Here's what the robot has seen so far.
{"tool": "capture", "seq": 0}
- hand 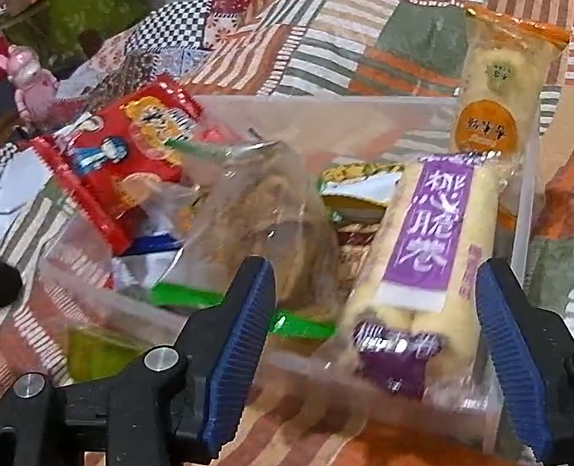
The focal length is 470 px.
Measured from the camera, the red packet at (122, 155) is 266 mm away.
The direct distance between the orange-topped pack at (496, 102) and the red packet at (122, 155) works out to 209 mm.
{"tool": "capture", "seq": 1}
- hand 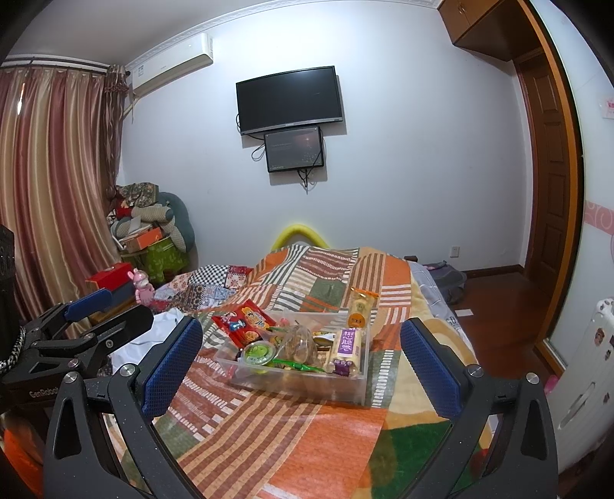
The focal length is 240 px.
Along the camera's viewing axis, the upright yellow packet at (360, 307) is 405 mm out.
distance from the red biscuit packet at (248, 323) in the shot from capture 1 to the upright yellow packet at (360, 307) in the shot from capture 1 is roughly 210 mm
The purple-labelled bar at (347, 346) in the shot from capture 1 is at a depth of 333 mm.
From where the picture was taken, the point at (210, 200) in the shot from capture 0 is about 188 mm away.
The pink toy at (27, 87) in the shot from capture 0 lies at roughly 983 mm from the camera.
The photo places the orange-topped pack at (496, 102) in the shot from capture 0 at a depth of 189 mm.
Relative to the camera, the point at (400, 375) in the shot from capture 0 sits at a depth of 136 mm.
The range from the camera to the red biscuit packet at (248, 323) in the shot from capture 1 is 430 mm.
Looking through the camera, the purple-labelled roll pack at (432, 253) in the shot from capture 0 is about 156 mm away.
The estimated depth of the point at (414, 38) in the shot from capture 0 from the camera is 509 mm.
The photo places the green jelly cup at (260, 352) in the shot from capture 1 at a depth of 361 mm.
